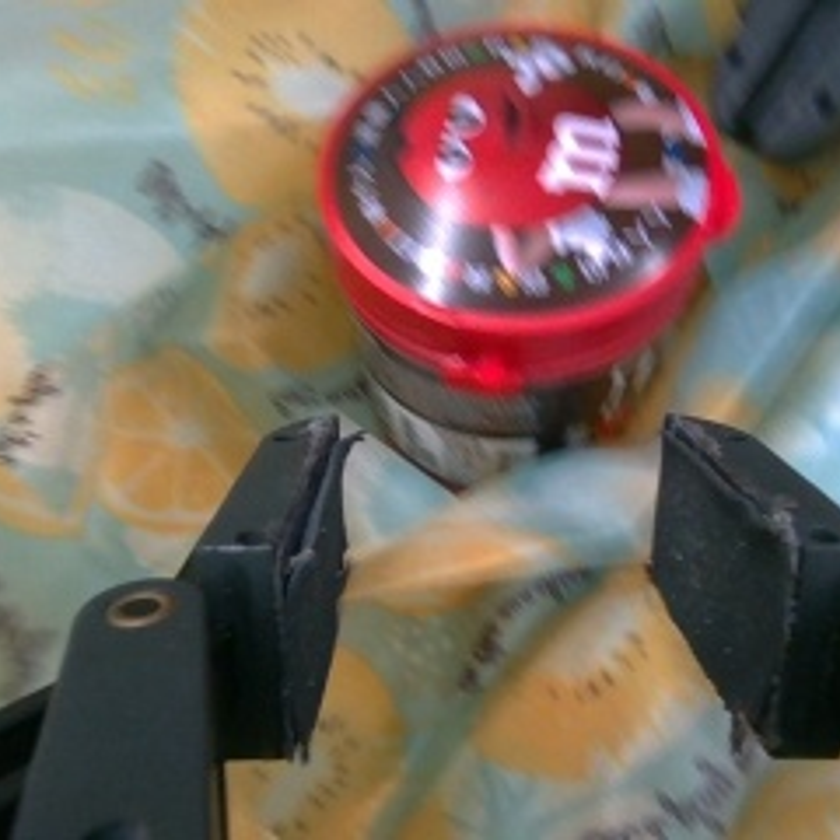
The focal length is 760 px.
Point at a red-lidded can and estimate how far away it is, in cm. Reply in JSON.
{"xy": [530, 201], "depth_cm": 11.6}
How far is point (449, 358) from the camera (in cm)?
11.9
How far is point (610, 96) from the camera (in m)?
0.125
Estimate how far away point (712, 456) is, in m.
0.087
